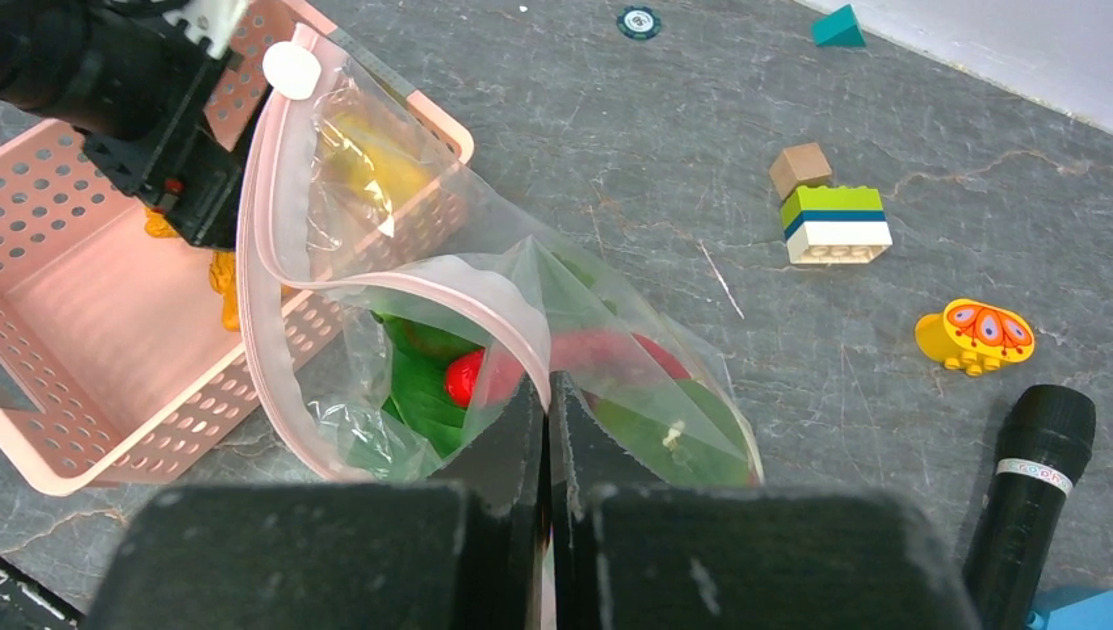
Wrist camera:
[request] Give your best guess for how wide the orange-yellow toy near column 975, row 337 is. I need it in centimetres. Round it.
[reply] I'd say 5 centimetres.
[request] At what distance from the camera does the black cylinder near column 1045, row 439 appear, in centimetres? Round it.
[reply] 36 centimetres or so.
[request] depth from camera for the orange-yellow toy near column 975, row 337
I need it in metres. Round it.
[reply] It's about 0.39 metres away.
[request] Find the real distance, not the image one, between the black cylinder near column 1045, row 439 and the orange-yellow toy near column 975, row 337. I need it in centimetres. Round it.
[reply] Straight line: 7 centimetres.
